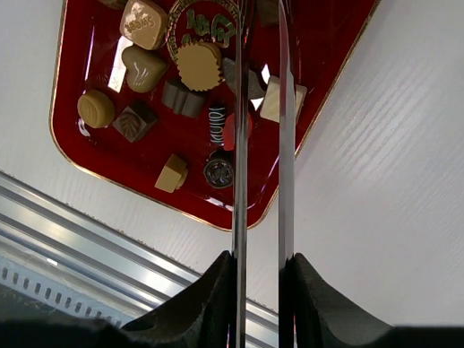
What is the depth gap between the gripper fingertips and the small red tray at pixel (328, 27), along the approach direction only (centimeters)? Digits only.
14.4

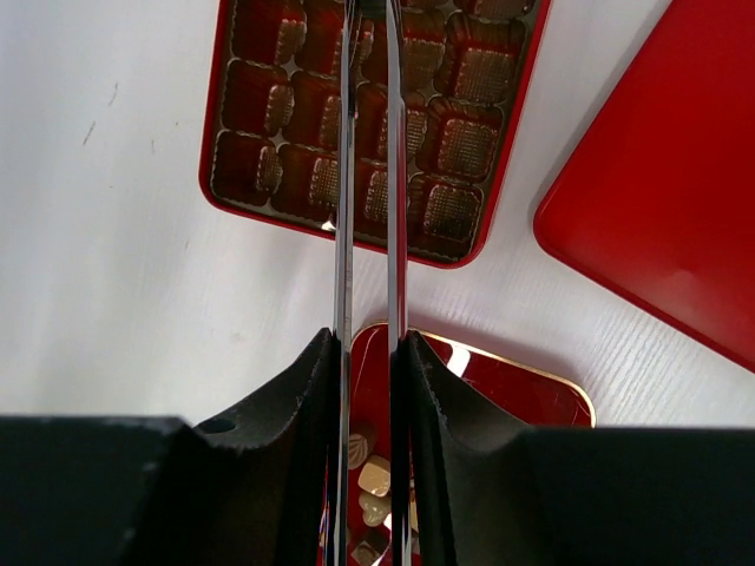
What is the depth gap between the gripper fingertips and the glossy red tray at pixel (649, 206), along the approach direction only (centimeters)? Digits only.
12.8

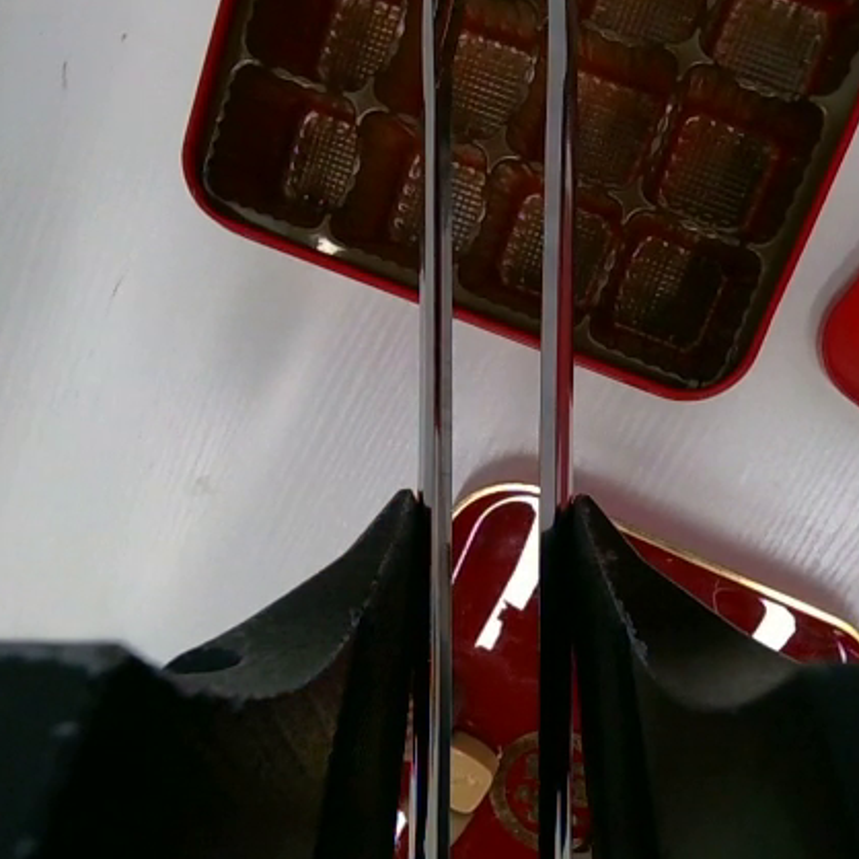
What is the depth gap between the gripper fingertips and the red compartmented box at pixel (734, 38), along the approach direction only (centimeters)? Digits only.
17.7

